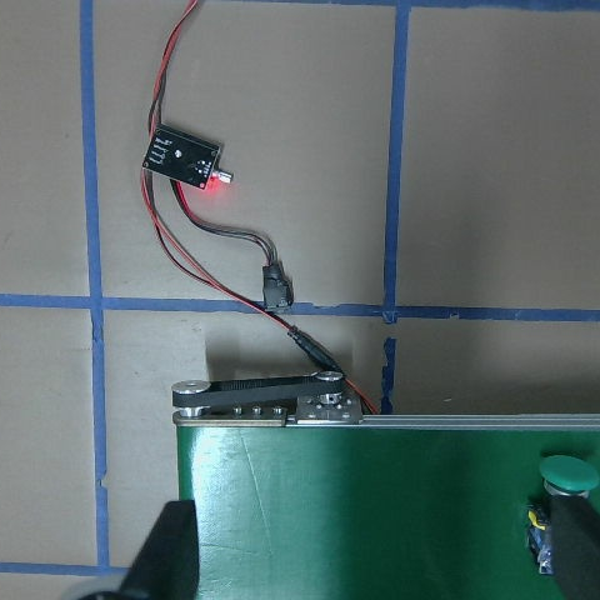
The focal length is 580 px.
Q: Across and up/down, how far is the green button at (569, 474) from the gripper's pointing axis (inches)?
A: Aligning the claw with the green button at (569, 474) in the gripper's frame takes 6.4 inches right and 3.7 inches down.
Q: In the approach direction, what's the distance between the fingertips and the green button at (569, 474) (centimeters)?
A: 24.9 centimeters ahead.
